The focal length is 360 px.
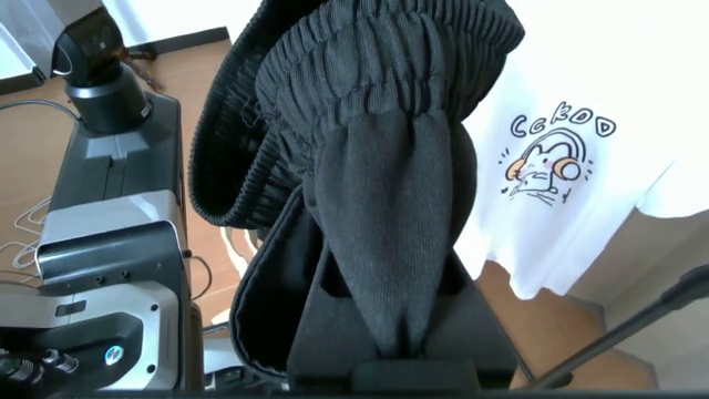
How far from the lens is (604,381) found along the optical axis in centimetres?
108.7

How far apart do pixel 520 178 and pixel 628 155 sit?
17.8 cm

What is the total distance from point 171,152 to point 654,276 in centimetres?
123.2

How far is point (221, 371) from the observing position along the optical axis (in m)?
0.892

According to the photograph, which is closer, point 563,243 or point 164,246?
point 164,246

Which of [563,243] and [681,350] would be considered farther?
[681,350]

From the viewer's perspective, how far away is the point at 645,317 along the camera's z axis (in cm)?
52.3

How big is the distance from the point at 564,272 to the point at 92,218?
886 millimetres

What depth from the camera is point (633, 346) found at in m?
1.115

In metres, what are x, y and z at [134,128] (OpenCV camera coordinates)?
(-0.307, -0.100, 0.501)

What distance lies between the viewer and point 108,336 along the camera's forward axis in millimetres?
355

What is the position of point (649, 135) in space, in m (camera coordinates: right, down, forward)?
(0.437, -0.093, 0.523)

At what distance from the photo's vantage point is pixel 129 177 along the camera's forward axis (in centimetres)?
46.1

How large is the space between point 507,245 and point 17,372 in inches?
34.90

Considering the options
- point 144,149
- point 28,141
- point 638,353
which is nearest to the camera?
point 144,149

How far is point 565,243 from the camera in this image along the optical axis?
0.724m

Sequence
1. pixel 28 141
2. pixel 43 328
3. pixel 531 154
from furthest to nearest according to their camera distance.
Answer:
pixel 28 141 → pixel 531 154 → pixel 43 328

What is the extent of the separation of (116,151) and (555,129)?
67.3 cm

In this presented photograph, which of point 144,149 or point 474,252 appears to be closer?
point 144,149

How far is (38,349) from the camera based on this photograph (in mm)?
331

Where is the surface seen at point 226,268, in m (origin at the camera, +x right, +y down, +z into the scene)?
(-0.467, 0.258, 1.326)

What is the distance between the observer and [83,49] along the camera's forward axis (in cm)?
39.8

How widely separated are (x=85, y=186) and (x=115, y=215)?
0.234 ft
